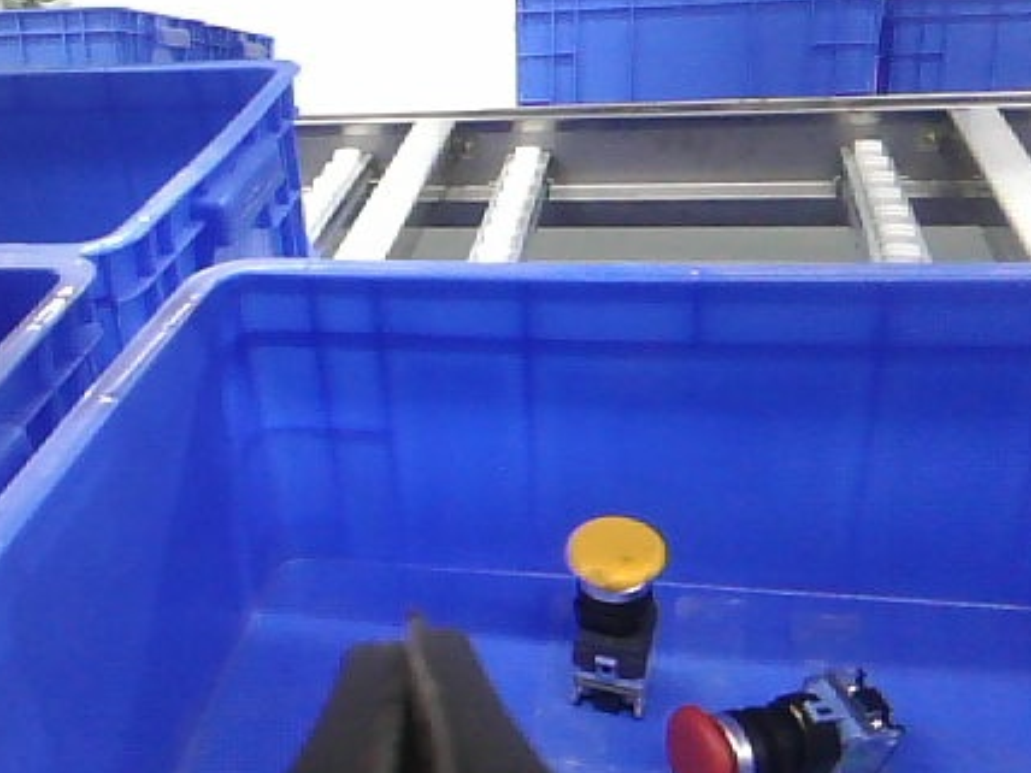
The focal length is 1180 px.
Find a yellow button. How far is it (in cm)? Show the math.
Pixel: (615, 555)
Opposite edges: (567, 553), (668, 553)
Size in pixels = 668 - 567 = 101 px
True size ≈ 3.8 cm
Distance from the camera = focal length · true size / size in pixels = 1180 · 3.8 / 101 = 44.4 cm
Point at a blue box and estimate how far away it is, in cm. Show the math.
Pixel: (738, 37)
Opposite edges: (519, 43), (878, 32)
Size in pixels = √((878 - 519)² + (43 - 32)²) = 359 px
True size ≈ 42.0 cm
Distance from the camera = focal length · true size / size in pixels = 1180 · 42.0 / 359 = 138.1 cm
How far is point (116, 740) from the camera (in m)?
0.428
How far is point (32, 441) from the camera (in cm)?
47.7
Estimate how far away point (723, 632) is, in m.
0.525
